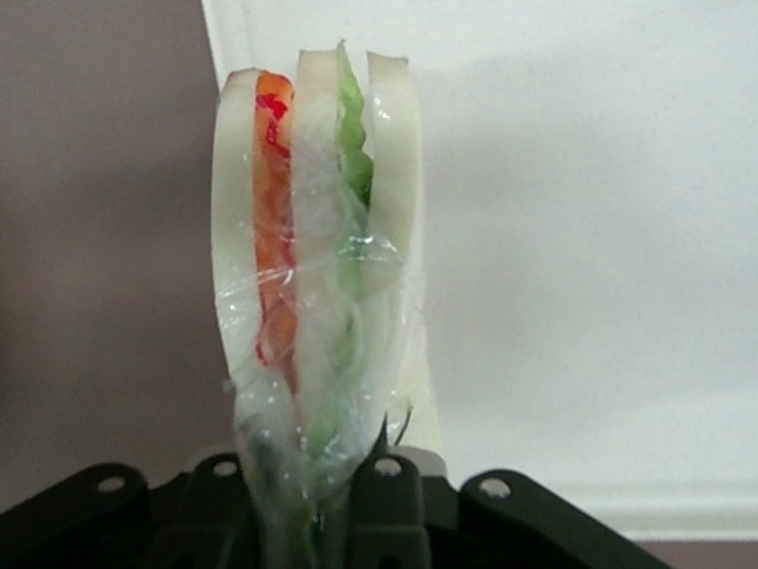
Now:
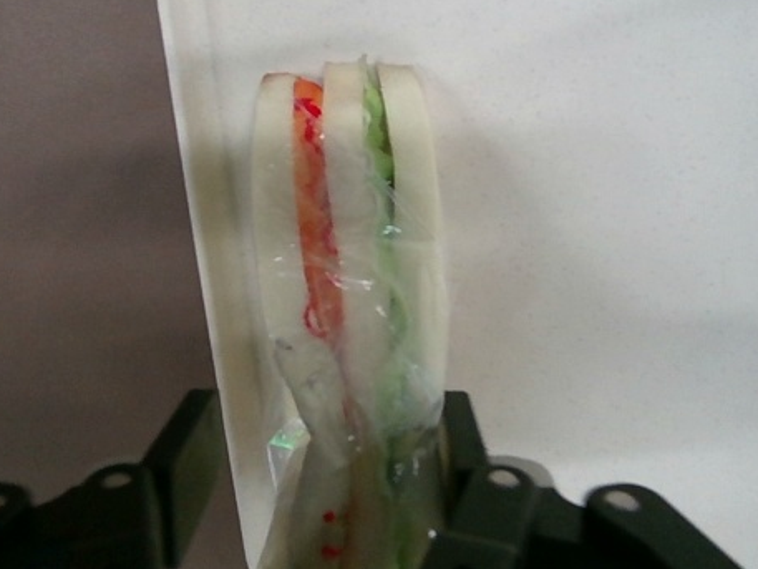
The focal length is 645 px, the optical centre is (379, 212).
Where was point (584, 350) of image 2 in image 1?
[583, 274]
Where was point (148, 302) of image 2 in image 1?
[201, 259]
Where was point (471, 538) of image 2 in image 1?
on the gripper
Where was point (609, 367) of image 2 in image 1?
[605, 287]
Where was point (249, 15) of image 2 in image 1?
[278, 1]
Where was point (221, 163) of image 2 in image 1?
hidden
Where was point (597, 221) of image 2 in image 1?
[587, 159]
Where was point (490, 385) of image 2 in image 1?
[503, 311]
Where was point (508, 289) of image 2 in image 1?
[514, 224]
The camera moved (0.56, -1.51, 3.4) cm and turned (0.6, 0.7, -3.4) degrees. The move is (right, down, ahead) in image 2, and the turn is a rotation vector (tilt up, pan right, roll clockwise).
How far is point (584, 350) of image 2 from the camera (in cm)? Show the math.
In image 1: (583, 274)
Lens distortion: small
Without the rotation = (583, 274) rotated by (-0.6, -0.7, 3.4) degrees = (570, 292)
Parallax in y = 292 − 350 = -58 px
Pixels from centre = 292 − 212 = 80 px
Depth = (focal length × move down − pixels from centre × move ahead) ÷ parallax = (645 × (-1.51) − 80 × 3.4) ÷ (-58) = (-973.95 − 272) ÷ (-58) = -1245.95 ÷ (-58) = 21.5 cm
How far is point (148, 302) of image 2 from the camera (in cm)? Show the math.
In image 1: (201, 259)
Lens distortion: small
Without the rotation = (201, 259) rotated by (-0.6, -0.7, 3.4) degrees = (190, 255)
Parallax in y = 255 − 302 = -47 px
Pixels from centre = 255 − 212 = 43 px
Depth = (focal length × move down − pixels from centre × move ahead) ÷ parallax = (645 × (-1.51) − 43 × 3.4) ÷ (-47) = (-973.95 − 146.2) ÷ (-47) = -1120.15 ÷ (-47) = 23.8 cm
